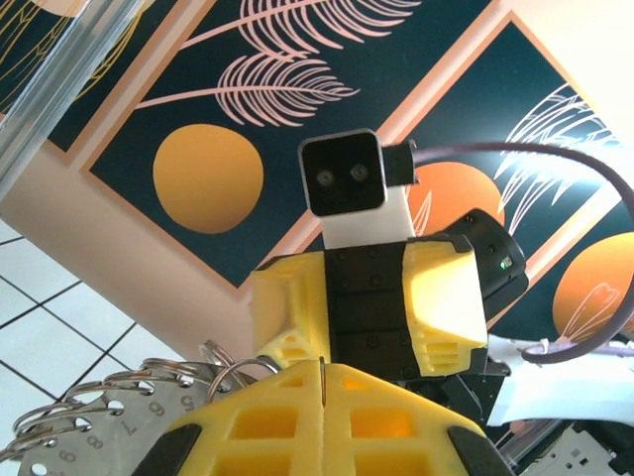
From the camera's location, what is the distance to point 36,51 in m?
0.525

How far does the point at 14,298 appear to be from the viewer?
18.30 inches

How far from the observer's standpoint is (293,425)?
69 mm

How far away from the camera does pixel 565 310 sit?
0.712m

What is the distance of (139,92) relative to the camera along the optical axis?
603 millimetres

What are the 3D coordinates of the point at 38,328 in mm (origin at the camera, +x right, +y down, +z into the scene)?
(-326, 104, 456)

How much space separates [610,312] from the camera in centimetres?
71.6

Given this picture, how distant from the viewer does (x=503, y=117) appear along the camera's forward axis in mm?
628

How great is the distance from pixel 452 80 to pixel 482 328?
57.9cm

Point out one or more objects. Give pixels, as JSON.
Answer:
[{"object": "keyring", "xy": [110, 413]}]

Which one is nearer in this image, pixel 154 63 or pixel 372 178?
pixel 372 178

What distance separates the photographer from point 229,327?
0.686 m

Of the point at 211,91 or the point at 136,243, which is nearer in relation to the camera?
the point at 211,91

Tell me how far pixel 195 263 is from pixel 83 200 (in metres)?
0.206

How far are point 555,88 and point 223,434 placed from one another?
736 mm

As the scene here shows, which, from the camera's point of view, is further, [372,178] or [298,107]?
[298,107]

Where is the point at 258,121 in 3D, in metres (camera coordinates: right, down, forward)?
(-0.090, -0.188, 0.619)

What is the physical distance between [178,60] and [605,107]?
0.681 metres
